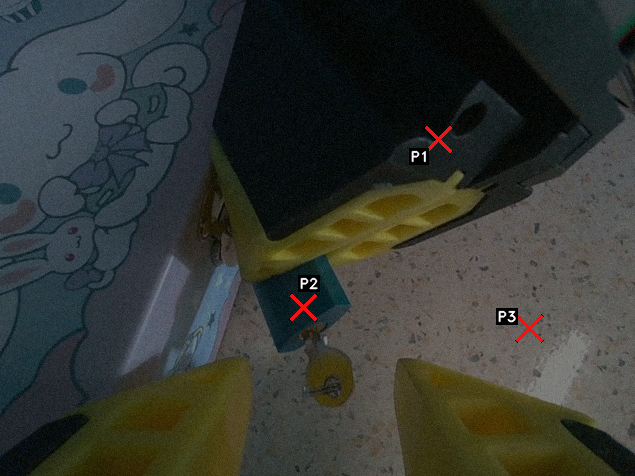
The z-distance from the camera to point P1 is 0.057 m.
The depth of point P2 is 0.097 m.
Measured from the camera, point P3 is 0.159 m away.
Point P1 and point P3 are 0.134 m apart.
